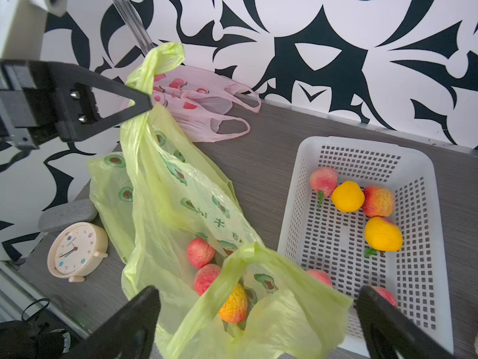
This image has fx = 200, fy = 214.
How much more must the gripper move forward for its fingers to be level with the peach at column 378, row 202? It's 28.8 cm.
I need the distance between the fingertips and the orange-yellow fruit at column 382, row 233. Roughly 37.5 cm.
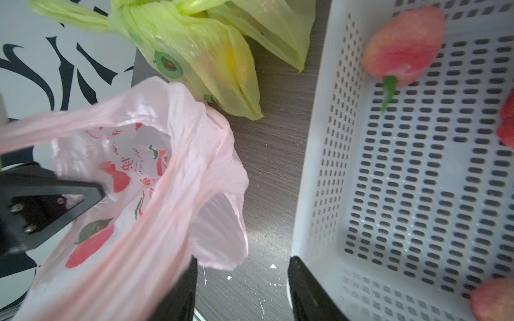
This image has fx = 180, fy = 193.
How much more must the gripper move forward for its fingers to be level with the bag at column 186, row 35? It's 18.9 cm.
